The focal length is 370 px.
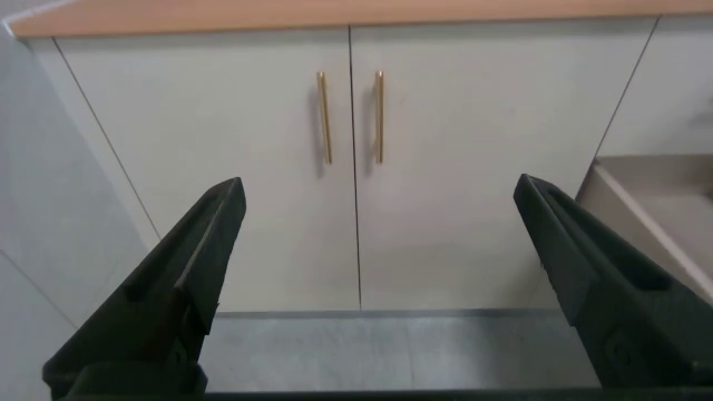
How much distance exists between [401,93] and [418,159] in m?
0.119

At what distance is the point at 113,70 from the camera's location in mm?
496

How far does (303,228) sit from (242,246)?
0.133m

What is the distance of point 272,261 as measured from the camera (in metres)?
0.751

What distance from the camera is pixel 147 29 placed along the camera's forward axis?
1.486 ft

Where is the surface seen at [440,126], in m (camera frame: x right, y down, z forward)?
(0.131, -0.124, 0.546)

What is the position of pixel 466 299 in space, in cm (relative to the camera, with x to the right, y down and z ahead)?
(26.0, 21.1, 83.9)

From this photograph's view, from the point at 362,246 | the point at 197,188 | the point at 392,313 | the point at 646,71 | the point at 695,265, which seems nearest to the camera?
the point at 695,265

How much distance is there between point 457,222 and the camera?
0.677 metres

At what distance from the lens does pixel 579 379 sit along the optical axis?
835 millimetres

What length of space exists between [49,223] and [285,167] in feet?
1.135

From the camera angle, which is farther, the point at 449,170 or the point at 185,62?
the point at 449,170

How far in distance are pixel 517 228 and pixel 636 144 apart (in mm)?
233

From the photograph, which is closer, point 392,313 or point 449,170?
point 449,170

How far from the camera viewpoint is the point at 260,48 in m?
0.473

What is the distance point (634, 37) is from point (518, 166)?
0.735 ft

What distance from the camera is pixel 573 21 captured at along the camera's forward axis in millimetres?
446

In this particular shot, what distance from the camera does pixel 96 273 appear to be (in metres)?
0.595

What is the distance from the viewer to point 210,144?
569 millimetres

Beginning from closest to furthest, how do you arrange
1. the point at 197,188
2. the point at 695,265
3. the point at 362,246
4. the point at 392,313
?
the point at 695,265 < the point at 197,188 < the point at 362,246 < the point at 392,313

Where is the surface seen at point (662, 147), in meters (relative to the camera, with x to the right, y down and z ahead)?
(0.497, -0.099, 0.572)

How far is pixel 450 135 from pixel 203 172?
407 millimetres
